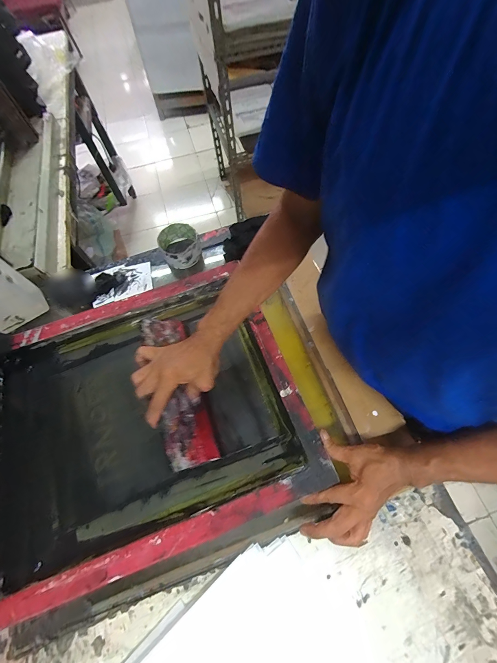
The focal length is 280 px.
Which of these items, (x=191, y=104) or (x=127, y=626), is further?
(x=191, y=104)

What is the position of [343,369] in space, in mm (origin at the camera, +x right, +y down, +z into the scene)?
(164, 65, 499)

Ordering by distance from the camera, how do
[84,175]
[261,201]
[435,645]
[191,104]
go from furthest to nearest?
[191,104] → [261,201] → [84,175] → [435,645]

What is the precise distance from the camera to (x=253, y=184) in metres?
1.68

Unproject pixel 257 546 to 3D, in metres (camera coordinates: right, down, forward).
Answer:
(0.011, 0.299, 0.406)

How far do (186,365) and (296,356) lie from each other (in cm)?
23.1

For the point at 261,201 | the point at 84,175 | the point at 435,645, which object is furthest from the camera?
the point at 261,201

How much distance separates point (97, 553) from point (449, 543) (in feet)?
1.58

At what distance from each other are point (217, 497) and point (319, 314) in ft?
1.14

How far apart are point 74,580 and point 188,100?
2576mm

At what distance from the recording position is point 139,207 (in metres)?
1.72

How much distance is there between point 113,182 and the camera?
1.47m

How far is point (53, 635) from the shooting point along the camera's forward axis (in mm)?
371

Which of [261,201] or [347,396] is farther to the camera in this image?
[261,201]

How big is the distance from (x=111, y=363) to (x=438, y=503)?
56.2 centimetres

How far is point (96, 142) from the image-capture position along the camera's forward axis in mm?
1237

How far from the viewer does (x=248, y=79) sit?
1.29 meters

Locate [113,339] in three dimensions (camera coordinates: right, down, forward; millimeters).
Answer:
(-254, 15, 531)

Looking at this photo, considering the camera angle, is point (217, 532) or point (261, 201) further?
point (261, 201)

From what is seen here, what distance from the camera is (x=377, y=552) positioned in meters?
0.40

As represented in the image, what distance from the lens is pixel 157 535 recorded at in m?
0.38

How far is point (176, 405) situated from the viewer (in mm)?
432

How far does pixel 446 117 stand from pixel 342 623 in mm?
534
